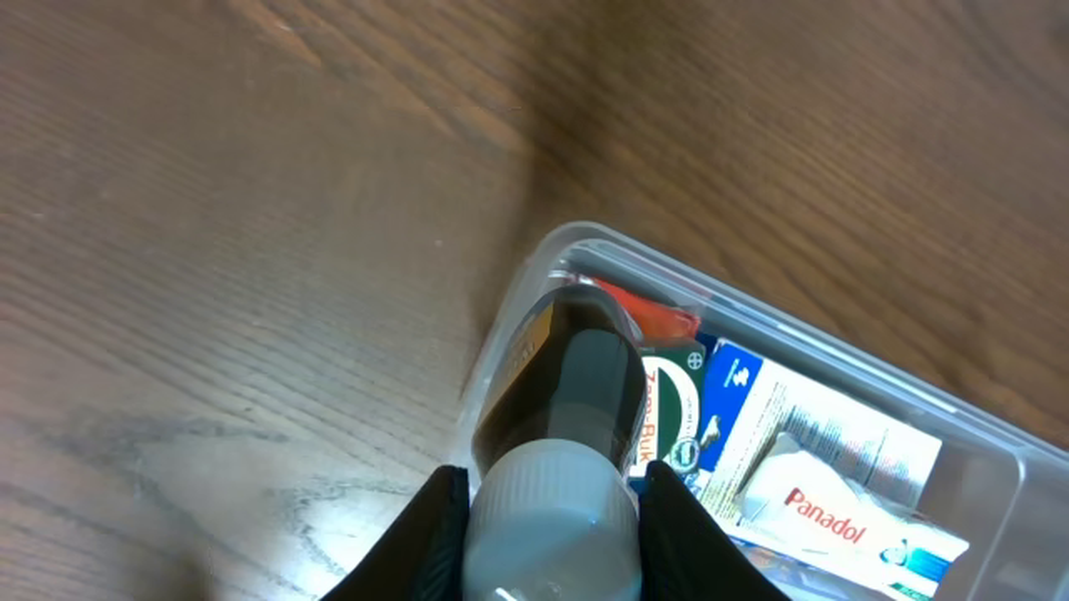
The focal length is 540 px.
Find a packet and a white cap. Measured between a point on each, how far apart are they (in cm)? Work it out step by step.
Packet: pixel (819, 520), depth ≈ 28.3 cm
White cap: pixel (552, 541), depth ≈ 7.2 cm
Difference across the image ≈ 16.8 cm
Depth difference = 28.3 − 7.2 = 21.1 cm
Straight-line distance = √(difference across the image² + depth difference²) = √(16.8² + 21.1²) = 27.0 cm
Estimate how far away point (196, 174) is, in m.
0.263
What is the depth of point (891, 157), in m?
0.337
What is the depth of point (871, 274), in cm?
34.3
